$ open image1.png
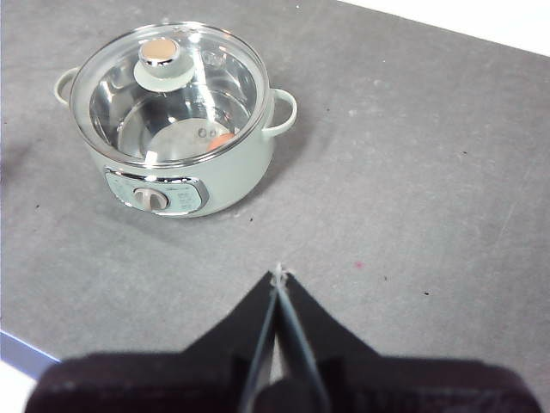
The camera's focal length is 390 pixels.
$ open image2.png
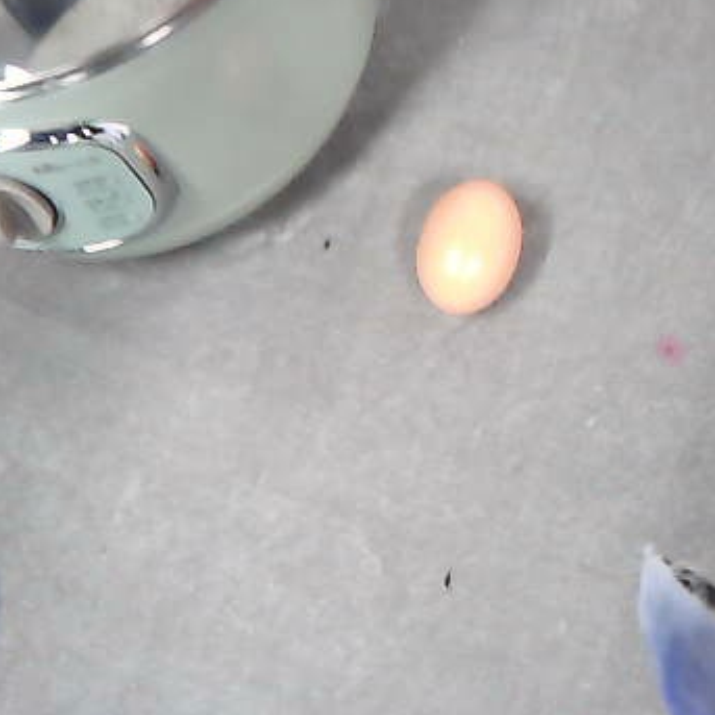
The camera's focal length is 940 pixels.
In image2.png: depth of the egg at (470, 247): 384 mm
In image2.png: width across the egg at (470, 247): 44 mm
